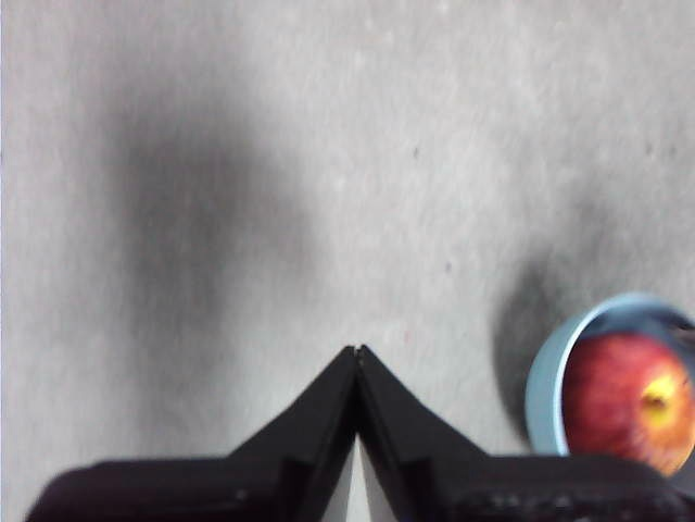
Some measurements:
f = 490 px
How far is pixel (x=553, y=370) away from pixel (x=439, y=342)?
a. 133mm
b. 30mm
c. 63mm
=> c
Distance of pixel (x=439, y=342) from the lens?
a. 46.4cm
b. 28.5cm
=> b
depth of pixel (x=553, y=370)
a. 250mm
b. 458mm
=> a
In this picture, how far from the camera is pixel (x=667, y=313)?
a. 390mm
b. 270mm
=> b
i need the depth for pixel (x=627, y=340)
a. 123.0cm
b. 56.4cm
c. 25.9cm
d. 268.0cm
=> c
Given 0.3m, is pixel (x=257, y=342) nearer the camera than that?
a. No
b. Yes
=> b
